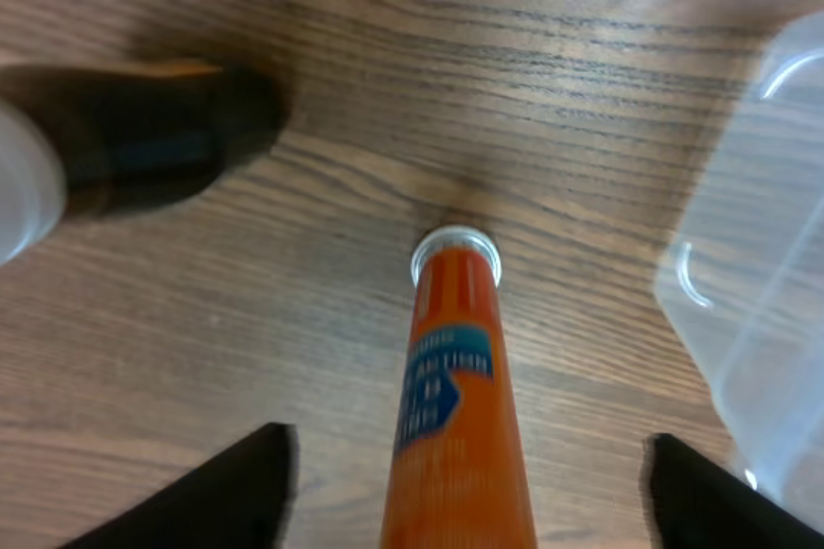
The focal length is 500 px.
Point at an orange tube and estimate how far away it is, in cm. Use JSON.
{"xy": [458, 505], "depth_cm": 8.1}
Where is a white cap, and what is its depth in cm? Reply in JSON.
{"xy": [20, 168], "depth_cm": 7.7}
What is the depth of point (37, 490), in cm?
24.6
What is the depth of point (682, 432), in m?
0.229
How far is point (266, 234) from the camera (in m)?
0.187
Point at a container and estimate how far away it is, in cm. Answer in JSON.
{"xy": [804, 288], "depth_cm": 19.8}
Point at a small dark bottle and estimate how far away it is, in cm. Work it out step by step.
Position in the image: (109, 139)
Edge pixels: (89, 68), (139, 209)
Apparent size = sqrt((139 - 89)^2 + (209 - 68)^2) = 150 px
Real size: about 2.9 cm
Depth = focal length * real size / apparent size = 500 * 2.9 / 150 = 9.7 cm
